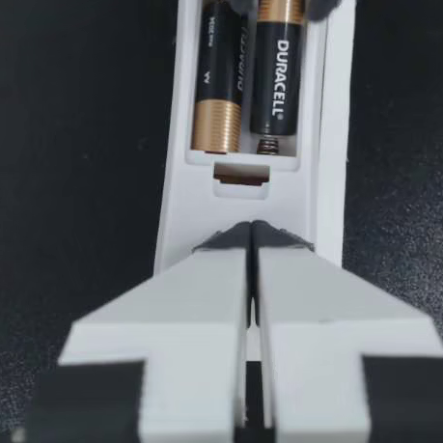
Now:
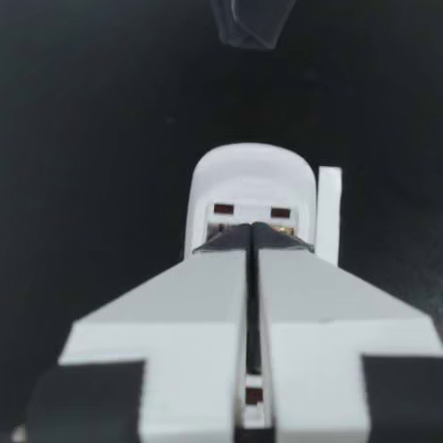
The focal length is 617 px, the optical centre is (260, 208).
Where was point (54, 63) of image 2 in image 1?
out of view
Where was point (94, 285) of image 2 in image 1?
[75, 70]
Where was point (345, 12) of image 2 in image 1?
out of view
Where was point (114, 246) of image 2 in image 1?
[97, 28]
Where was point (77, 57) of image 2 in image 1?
out of view
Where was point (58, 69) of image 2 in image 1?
out of view
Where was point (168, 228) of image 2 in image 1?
[158, 8]
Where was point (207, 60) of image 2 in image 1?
out of view
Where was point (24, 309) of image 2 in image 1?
out of view
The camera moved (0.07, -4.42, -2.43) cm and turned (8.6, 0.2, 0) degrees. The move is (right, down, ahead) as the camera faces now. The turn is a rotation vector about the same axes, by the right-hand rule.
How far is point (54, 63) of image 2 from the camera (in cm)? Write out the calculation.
Same point in image 1: out of view, so can't triangulate
Depth by eye ~ 26.5 cm
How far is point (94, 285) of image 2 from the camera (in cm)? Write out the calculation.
Same point in image 1: (75, 70)
Lens distortion: small
With the camera's turn undone = (75, 70) rotated by (-8.6, -0.2, 0) degrees = (77, 165)
Parallax in y = 165 - 285 = -120 px
Pixels from centre = 165 - 208 = -43 px
Depth = (focal length * move down - pixels from centre * move ahead) / parallax = (617 * (-4.42) - (-43) * (-2.43)) / (-120) = (-2727.14 - 104.49) / (-120) = -2831.63 / (-120) = 23.6 cm
